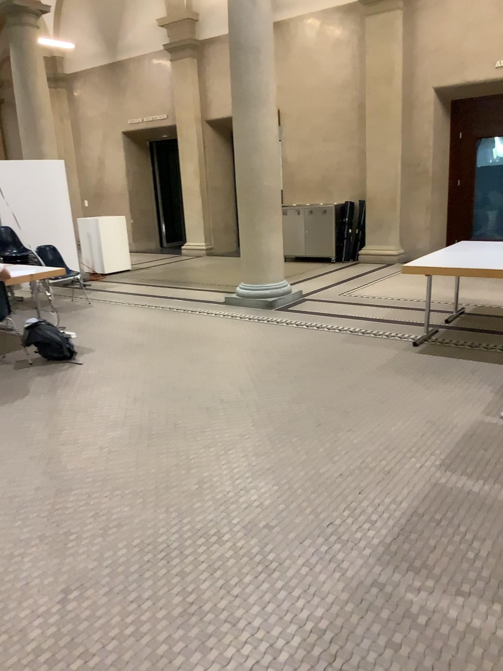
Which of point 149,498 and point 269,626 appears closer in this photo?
point 269,626

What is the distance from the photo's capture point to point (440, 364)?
14.4 ft

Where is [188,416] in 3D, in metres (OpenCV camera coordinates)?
(-0.41, 0.59, 3.69)

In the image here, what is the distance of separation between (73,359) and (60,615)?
125 inches

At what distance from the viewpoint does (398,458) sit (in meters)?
2.99

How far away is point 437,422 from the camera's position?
3400 millimetres

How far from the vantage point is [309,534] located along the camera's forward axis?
2.40m

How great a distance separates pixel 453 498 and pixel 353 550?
0.62 m

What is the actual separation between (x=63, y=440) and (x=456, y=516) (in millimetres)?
2299

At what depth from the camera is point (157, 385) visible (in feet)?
14.0

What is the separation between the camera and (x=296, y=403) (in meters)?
3.81

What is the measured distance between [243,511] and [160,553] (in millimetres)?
448

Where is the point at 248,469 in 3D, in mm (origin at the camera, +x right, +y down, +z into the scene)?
(-8, 756, 2984)

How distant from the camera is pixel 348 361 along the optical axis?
457cm

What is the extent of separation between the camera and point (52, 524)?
2586 mm

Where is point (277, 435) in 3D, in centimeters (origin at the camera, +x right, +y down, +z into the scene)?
(17, 65, 336)

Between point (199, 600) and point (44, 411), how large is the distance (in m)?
2.27

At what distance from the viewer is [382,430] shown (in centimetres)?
335

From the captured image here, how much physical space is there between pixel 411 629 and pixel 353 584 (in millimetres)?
271
